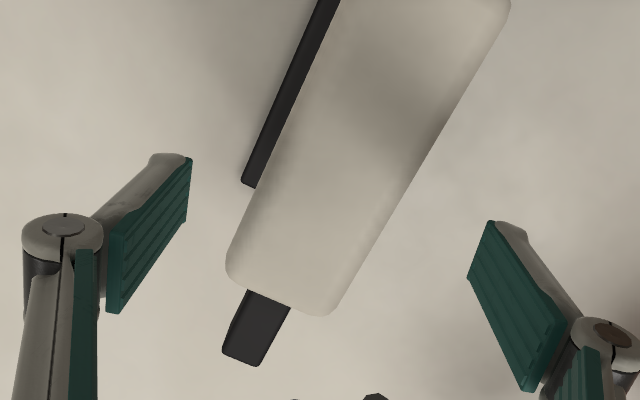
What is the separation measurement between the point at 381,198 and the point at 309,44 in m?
0.128

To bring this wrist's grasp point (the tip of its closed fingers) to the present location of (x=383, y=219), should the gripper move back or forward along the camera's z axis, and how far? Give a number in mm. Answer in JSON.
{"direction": "forward", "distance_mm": 23}

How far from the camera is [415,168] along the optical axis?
0.612 feet

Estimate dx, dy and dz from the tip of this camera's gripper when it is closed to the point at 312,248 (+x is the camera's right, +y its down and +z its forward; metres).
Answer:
(-0.008, 0.007, 0.027)

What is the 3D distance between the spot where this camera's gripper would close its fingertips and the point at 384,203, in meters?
0.028

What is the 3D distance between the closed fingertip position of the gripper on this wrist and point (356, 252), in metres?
0.030

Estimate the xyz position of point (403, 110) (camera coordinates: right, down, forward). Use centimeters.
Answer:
(2.8, -3.0, 17.5)

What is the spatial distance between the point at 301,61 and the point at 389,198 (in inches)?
5.02

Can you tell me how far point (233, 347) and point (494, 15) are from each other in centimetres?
17.4

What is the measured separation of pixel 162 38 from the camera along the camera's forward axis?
293 millimetres

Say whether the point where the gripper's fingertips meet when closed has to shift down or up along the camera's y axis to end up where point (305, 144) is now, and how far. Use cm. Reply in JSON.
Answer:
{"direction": "up", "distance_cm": 3.1}

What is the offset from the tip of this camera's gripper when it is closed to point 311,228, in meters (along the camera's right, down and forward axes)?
(-0.008, -0.001, 0.023)

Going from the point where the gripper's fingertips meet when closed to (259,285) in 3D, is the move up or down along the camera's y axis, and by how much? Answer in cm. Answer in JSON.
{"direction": "down", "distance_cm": 2.3}

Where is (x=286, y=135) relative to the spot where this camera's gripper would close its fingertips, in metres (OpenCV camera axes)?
(-0.017, -0.035, 0.014)

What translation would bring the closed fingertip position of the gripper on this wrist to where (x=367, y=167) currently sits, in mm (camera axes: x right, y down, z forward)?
(12, -23, 12)

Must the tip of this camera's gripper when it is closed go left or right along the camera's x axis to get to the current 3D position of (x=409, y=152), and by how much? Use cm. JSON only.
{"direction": "right", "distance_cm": 2.6}

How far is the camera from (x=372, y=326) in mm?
361

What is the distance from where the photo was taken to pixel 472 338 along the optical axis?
0.360 m

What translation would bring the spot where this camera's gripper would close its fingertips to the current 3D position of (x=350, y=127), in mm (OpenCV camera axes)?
(6, -37, 6)

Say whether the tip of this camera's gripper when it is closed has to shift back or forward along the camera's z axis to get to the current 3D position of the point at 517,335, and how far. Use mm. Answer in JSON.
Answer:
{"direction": "back", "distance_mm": 28}
